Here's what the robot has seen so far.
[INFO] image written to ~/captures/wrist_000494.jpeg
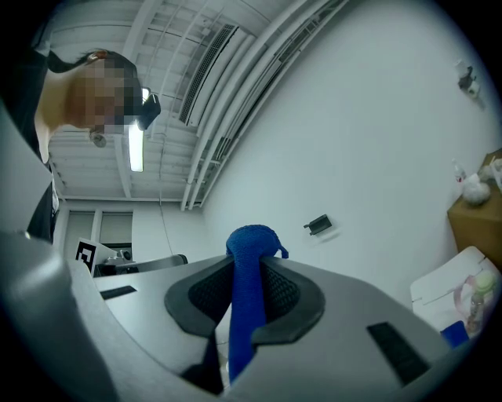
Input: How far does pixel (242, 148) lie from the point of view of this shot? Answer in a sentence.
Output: The estimated depth of pixel (242, 148) from the camera is 1.62 m.
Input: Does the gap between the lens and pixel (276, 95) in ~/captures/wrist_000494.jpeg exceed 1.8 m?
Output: No.
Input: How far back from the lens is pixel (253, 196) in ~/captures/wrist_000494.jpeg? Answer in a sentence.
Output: As far as I can tell, pixel (253, 196) in ~/captures/wrist_000494.jpeg is 1.42 m from the camera.
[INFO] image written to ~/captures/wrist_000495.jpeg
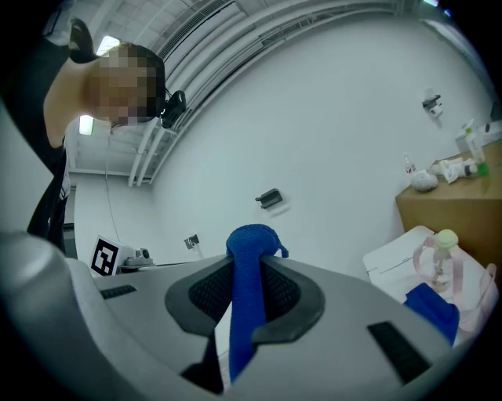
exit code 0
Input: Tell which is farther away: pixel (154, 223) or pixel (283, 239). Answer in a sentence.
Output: Out of pixel (154, 223) and pixel (283, 239), the one further from the camera is pixel (154, 223).
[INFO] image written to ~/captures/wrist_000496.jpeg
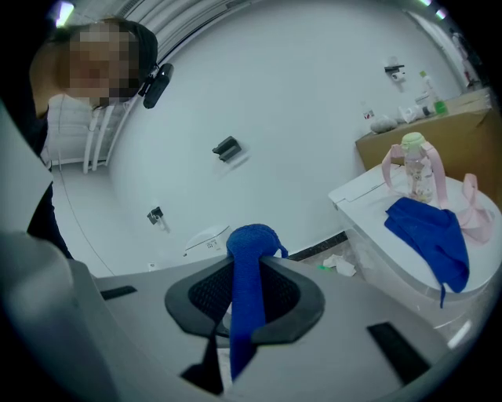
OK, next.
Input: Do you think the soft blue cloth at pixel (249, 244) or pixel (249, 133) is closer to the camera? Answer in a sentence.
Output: Between the soft blue cloth at pixel (249, 244) and pixel (249, 133), the one that comes first in depth is the soft blue cloth at pixel (249, 244).
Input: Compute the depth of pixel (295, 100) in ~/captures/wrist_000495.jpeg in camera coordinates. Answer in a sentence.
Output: The depth of pixel (295, 100) in ~/captures/wrist_000495.jpeg is 0.80 m.
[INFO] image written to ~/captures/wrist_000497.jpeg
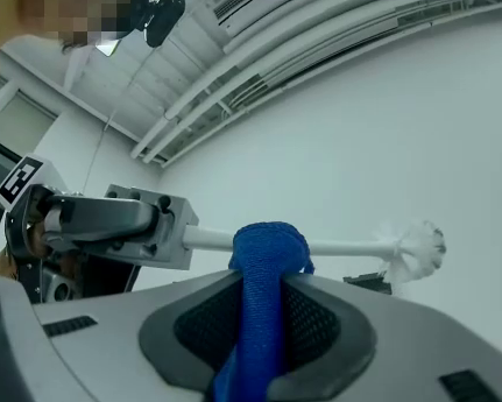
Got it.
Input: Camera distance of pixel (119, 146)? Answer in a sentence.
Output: Along the camera's viewing axis, pixel (119, 146) is 2.00 m out.
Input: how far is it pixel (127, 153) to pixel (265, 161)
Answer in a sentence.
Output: The actual distance between pixel (127, 153) and pixel (265, 161) is close to 2.02 m.
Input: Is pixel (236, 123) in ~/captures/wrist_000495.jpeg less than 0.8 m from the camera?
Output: No.
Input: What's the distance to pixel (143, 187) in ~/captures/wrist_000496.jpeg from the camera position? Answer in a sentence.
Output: Pixel (143, 187) in ~/captures/wrist_000496.jpeg has a depth from the camera of 1.21 m.
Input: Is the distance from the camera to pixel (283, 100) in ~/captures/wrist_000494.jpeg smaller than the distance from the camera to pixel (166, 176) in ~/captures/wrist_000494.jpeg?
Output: Yes.
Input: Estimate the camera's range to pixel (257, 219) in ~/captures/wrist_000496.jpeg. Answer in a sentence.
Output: The camera sees pixel (257, 219) in ~/captures/wrist_000496.jpeg at a depth of 0.92 m.
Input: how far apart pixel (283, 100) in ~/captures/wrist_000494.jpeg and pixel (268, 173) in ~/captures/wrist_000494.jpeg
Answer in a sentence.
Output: The straight-line distance between pixel (283, 100) in ~/captures/wrist_000494.jpeg and pixel (268, 173) in ~/captures/wrist_000494.jpeg is 0.85 m.
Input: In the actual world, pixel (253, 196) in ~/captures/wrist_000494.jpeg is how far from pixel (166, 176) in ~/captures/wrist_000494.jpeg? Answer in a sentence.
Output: Pixel (253, 196) in ~/captures/wrist_000494.jpeg and pixel (166, 176) in ~/captures/wrist_000494.jpeg are 1.87 m apart.
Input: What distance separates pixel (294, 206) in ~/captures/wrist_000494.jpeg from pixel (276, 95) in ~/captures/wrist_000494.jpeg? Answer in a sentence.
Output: The distance from pixel (294, 206) in ~/captures/wrist_000494.jpeg to pixel (276, 95) in ~/captures/wrist_000494.jpeg is 1.30 m.
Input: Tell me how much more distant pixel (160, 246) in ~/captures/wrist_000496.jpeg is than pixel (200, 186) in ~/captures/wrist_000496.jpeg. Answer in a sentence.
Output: How much farther pixel (160, 246) in ~/captures/wrist_000496.jpeg is than pixel (200, 186) in ~/captures/wrist_000496.jpeg from the camera: 0.38 m.
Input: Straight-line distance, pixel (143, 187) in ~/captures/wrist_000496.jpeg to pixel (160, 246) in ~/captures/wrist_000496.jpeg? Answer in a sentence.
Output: Measured in 3D, the distance from pixel (143, 187) in ~/captures/wrist_000496.jpeg to pixel (160, 246) in ~/captures/wrist_000496.jpeg is 0.83 m.
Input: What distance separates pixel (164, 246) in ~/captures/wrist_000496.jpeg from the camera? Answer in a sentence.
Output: The range from the camera to pixel (164, 246) in ~/captures/wrist_000496.jpeg is 1.34 m.
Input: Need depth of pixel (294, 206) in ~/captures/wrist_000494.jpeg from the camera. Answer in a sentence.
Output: The depth at pixel (294, 206) in ~/captures/wrist_000494.jpeg is 1.02 m.
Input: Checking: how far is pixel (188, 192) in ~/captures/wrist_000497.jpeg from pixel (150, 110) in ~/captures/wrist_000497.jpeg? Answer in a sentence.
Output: A straight line from pixel (188, 192) in ~/captures/wrist_000497.jpeg to pixel (150, 110) in ~/captures/wrist_000497.jpeg would be 1.22 m long.
